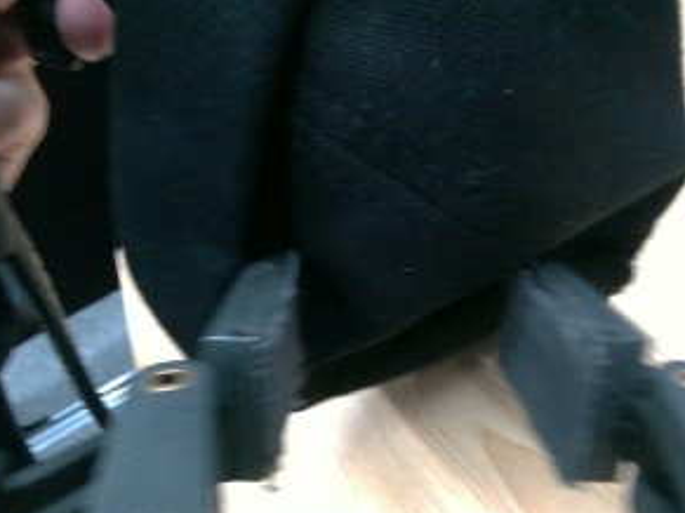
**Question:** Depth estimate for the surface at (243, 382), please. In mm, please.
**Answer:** Around 70 millimeters.

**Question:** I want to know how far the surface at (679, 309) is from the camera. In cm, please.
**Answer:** Roughly 20.9 centimeters from the viewpoint.

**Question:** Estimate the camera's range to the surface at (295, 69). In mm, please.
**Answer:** Close to 90 millimeters.

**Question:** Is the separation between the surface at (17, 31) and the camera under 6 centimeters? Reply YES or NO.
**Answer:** NO

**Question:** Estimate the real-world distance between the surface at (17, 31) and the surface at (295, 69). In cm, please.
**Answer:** Looks like 9.7 centimeters.

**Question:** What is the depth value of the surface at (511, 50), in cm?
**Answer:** Estimated at 7.9 centimeters.

